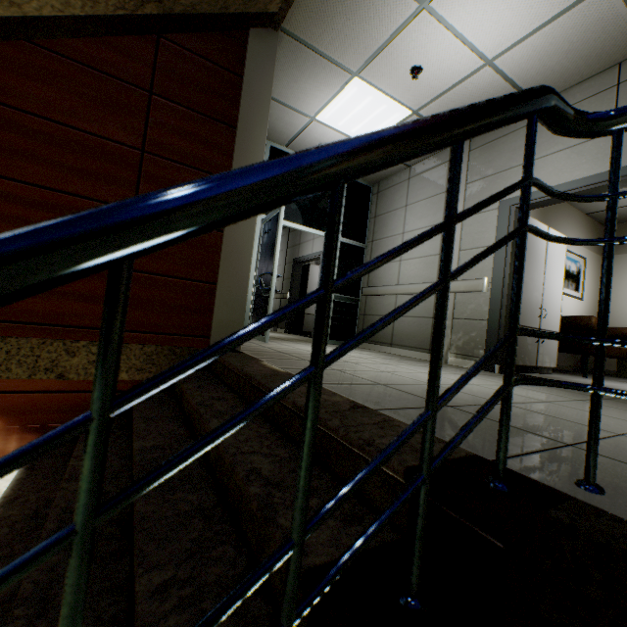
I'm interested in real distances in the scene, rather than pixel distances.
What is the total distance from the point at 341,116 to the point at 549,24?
235 centimetres

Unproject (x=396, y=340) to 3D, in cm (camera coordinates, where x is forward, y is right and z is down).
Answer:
(534, 141, 46)

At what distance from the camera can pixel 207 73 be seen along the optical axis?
2855 millimetres

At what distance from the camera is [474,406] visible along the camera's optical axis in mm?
1657

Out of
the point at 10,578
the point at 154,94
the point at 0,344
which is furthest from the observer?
the point at 154,94

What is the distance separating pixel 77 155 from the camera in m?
2.40

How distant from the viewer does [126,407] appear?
1.15 ft

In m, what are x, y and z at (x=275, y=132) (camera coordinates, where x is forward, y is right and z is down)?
(4.98, -0.60, -2.87)

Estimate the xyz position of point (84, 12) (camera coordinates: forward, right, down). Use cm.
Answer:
(220, -161, -212)

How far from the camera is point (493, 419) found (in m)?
1.40

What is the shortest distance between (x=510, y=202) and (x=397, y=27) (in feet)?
7.64

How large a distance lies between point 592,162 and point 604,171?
20 cm

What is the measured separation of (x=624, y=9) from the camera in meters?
2.66

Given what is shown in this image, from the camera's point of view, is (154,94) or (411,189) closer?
(154,94)

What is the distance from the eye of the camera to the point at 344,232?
6.07m

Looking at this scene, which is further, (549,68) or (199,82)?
(549,68)

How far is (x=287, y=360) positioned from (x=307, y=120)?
12.3 feet

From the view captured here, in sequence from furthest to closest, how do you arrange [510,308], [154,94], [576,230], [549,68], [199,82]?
[576,230] > [549,68] > [199,82] > [154,94] > [510,308]

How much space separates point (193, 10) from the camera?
2547 millimetres

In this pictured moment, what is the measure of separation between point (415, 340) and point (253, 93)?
3.89 meters

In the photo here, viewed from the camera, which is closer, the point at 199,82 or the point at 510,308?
the point at 510,308

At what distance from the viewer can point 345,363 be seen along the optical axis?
2.93 m

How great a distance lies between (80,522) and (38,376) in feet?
8.71
